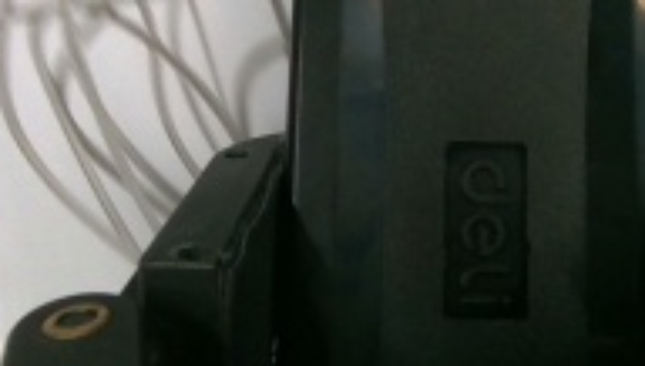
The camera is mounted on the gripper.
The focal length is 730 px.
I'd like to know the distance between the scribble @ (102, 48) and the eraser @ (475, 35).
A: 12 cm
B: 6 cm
B
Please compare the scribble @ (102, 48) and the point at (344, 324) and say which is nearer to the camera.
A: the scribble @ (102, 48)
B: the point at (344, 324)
B
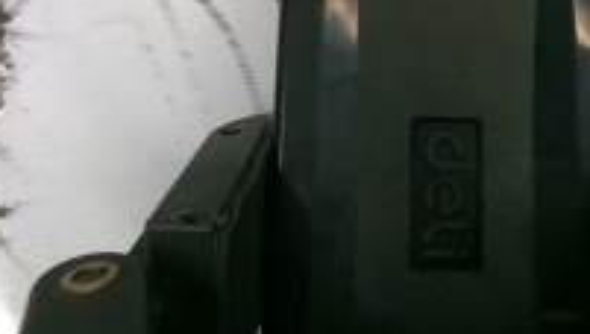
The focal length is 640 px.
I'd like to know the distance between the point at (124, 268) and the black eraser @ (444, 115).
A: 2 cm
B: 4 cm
B
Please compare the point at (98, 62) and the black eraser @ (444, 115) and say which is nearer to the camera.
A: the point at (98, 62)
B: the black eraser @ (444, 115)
B
